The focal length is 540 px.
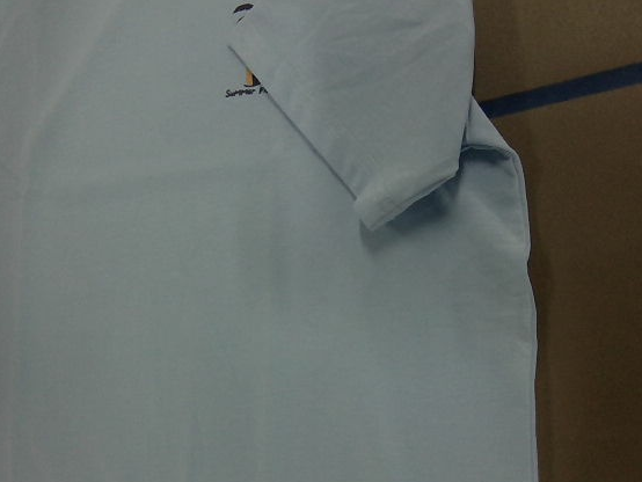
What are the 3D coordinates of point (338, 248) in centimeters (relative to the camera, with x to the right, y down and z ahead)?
(1.0, 0.4, 30.4)

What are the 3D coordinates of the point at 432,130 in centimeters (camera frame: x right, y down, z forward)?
(5.7, -5.7, 27.5)

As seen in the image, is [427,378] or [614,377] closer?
[614,377]

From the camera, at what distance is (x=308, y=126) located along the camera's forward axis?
316 millimetres

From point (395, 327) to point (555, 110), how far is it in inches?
5.28

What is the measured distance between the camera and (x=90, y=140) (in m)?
0.402

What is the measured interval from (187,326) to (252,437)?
8.1 cm

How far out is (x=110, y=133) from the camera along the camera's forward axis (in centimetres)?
39.3

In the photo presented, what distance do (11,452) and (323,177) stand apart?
32.3 cm

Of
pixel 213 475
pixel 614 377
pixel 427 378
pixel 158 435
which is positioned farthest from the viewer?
pixel 158 435

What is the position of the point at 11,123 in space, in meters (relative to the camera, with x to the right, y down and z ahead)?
(-0.264, -0.100, 0.448)

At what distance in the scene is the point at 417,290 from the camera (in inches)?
11.09

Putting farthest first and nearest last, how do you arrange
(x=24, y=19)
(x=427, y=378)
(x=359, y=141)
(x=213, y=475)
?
(x=24, y=19) → (x=213, y=475) → (x=359, y=141) → (x=427, y=378)

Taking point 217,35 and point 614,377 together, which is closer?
point 614,377

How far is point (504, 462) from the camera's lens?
0.846 ft

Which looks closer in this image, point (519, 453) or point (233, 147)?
point (519, 453)

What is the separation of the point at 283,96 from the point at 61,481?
1.016 ft

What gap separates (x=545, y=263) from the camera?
257 millimetres

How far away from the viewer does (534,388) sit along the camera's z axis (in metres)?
0.254

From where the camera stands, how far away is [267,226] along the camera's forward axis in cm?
32.6

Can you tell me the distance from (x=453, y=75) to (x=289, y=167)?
10.8 cm

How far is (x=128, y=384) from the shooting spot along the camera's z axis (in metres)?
0.362

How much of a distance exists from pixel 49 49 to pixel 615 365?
459 millimetres
